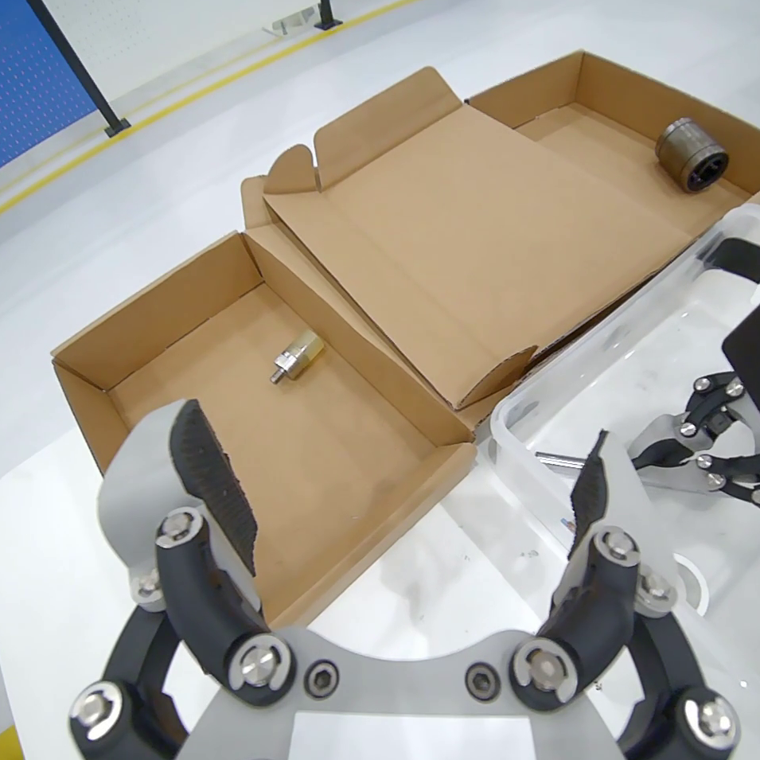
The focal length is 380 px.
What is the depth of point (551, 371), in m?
0.242
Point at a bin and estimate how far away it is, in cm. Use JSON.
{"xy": [521, 402], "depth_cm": 24.3}
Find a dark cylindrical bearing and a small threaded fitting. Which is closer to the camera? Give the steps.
Dark cylindrical bearing: pixel (692, 156), depth ≈ 39.6 cm
Small threaded fitting: pixel (297, 357), depth ≈ 35.2 cm
Depths: 35.2 < 39.6
Answer: small threaded fitting
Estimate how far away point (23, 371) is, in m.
1.346
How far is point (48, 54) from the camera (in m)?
1.646
